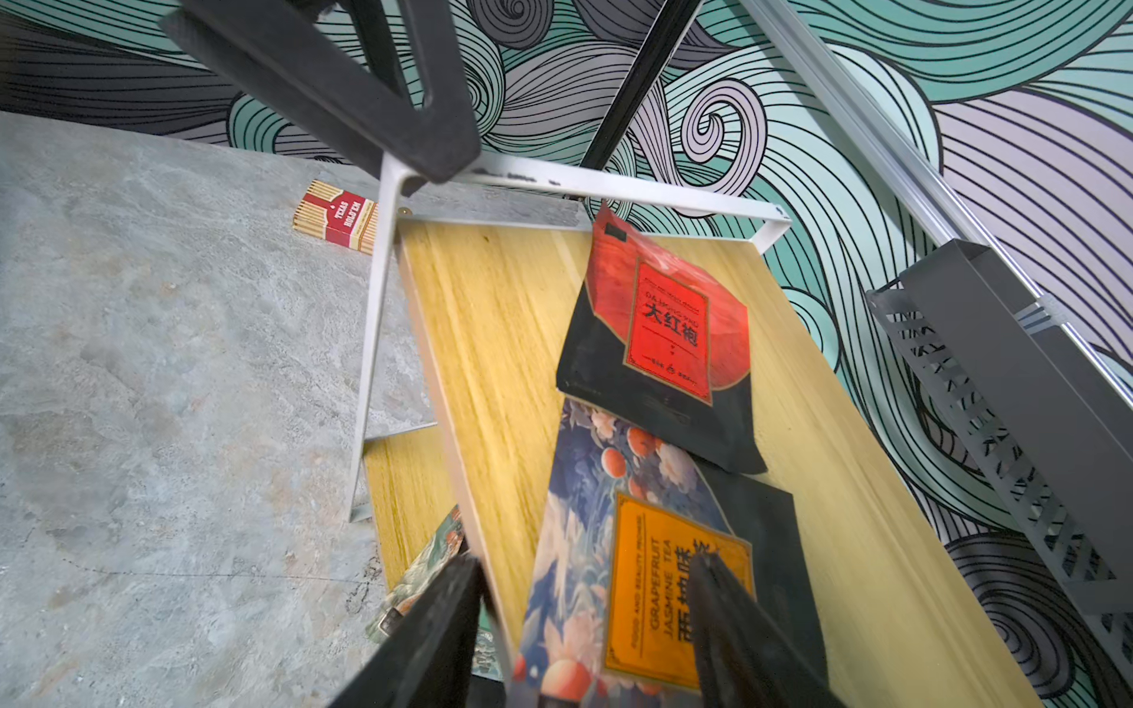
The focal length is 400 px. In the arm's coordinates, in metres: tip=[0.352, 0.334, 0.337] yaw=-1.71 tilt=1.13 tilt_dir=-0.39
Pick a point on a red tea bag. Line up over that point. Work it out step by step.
Red tea bag: at (667, 331)
Spot straight below the gripper: (579, 576)
Offset right in the image ≈ 0.035 m
Offset up in the image ≈ 0.079 m
Image right, in the arm's axes = (cos(yaw), sin(yaw)) = (cos(-1.71), sin(-1.71)) = (-0.139, -0.990)
Image up, in the arm's axes = (-sin(yaw), cos(yaw)) = (0.990, -0.139)
Move = offset right × image right + offset up × image up = 0.035 × (-0.139, -0.990) + 0.079 × (0.990, -0.139) = (0.073, -0.046) m
Goal = tip + move = (0.352, 0.334) + (0.073, -0.046) = (0.425, 0.288) m
Length of the move = √(0.073² + (-0.046)²) = 0.086 m
Lined up already (within 0.02 m)? 0.086 ≥ 0.02, so no
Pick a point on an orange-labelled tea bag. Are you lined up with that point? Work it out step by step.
Orange-labelled tea bag: at (667, 588)
Spot straight below the gripper: (579, 576)
Offset right in the image ≈ 0.023 m
Offset up in the image ≈ -0.002 m
Image right, in the arm's axes = (cos(yaw), sin(yaw)) = (cos(-1.71), sin(-1.71)) = (-0.139, -0.990)
Image up, in the arm's axes = (-sin(yaw), cos(yaw)) = (0.990, -0.139)
Move = offset right × image right + offset up × image up = 0.023 × (-0.139, -0.990) + (-0.002) × (0.990, -0.139) = (-0.005, -0.022) m
Goal = tip + move = (0.352, 0.334) + (-0.005, -0.022) = (0.347, 0.312) m
Length of the move = √((-0.005)² + (-0.022)²) = 0.023 m
Lined up (within 0.02 m)? 0.023 ≥ 0.02, so no
